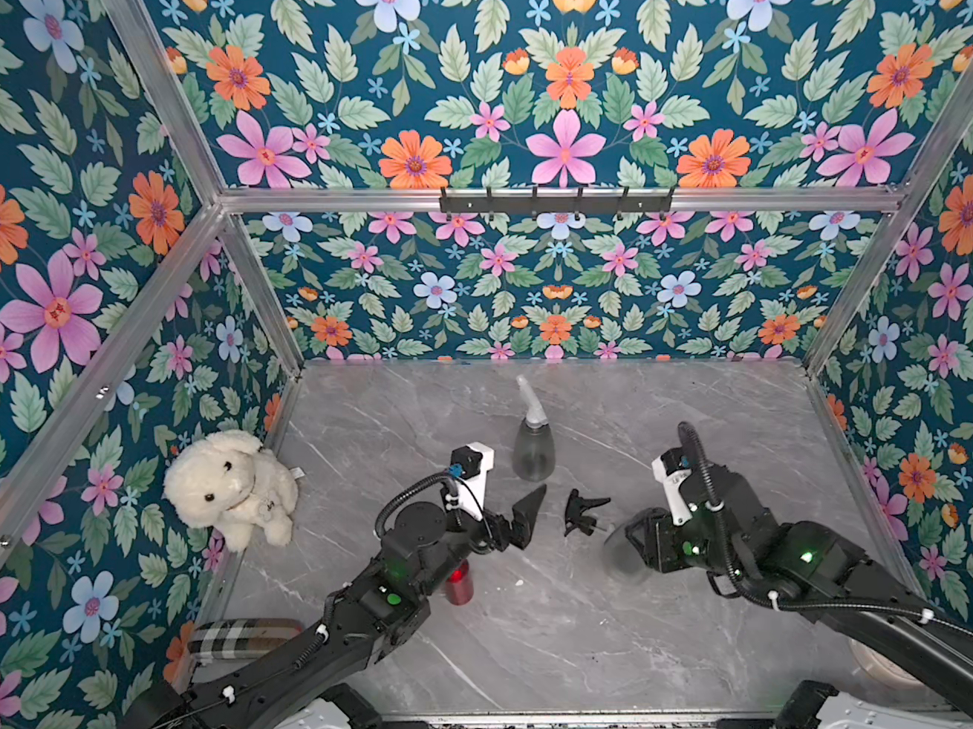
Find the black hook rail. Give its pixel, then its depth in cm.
(534, 204), 94.3 cm
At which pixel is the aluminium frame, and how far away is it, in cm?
(225, 209), 94.9 cm
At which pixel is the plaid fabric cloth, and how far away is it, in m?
(212, 644), 0.811 m
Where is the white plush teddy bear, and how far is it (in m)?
(228, 482), 0.835 m
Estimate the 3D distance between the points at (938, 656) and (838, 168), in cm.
80.3
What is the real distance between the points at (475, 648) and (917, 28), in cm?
111.2
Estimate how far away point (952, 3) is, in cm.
74.5
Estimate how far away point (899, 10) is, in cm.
75.5
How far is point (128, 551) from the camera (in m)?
0.776
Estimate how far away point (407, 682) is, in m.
0.818
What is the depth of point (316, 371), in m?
1.232
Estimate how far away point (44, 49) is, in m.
0.638
